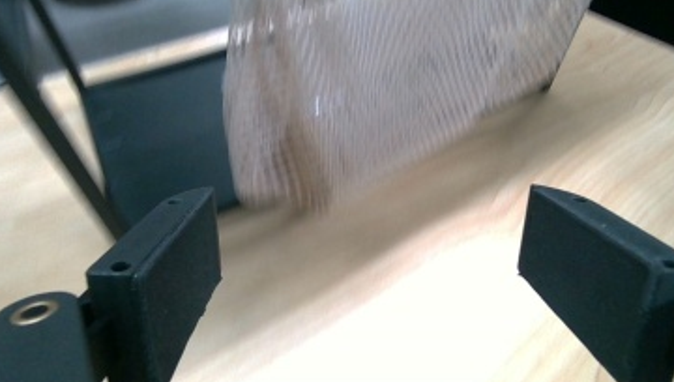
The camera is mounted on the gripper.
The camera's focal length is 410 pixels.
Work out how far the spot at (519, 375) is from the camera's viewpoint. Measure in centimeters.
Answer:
I'd say 22.4 centimeters.
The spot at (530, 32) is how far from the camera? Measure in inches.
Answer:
10.9 inches, roughly.
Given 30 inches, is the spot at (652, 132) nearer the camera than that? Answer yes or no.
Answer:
yes
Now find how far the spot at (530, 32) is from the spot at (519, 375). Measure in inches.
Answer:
Best guess: 8.6 inches.
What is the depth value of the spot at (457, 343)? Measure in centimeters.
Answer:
It's about 23.5 centimeters away.
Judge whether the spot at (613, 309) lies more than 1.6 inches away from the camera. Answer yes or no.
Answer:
yes
